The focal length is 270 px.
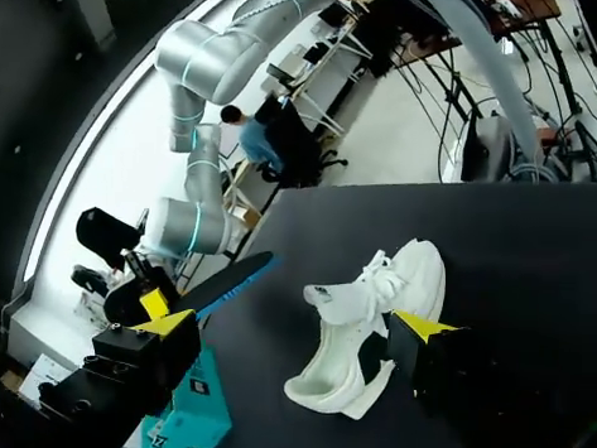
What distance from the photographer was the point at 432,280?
0.321 meters

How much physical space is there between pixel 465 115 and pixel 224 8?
3711 millimetres

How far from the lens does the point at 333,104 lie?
3.746 m

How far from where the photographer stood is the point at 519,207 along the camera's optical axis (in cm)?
28.5

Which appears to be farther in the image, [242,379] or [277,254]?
[277,254]

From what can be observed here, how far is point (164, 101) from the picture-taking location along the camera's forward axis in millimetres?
2804

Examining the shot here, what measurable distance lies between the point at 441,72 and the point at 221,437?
2.899m

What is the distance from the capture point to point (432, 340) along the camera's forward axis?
0.075m

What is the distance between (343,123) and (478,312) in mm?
3379

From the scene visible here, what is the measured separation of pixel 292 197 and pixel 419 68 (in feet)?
8.286

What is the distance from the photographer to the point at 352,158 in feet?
8.474

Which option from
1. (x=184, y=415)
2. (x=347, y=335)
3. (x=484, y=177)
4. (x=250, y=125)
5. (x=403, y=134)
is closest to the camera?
(x=347, y=335)

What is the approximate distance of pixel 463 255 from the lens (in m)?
0.337

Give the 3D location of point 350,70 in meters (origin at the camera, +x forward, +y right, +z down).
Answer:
(3.791, 0.859, -2.513)

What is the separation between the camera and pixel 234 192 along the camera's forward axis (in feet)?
9.141

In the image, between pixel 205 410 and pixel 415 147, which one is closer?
pixel 205 410

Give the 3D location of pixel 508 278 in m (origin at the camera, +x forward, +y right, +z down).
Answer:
(0.259, 0.268, 0.072)

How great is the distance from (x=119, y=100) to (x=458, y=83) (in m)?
3.266

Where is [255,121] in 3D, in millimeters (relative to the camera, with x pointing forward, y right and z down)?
(2235, -382, -910)

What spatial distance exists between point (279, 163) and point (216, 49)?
7.010 ft

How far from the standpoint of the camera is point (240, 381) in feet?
1.967

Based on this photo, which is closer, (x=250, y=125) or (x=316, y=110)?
(x=250, y=125)

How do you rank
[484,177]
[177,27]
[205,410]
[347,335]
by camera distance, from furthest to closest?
[484,177] > [205,410] > [177,27] > [347,335]
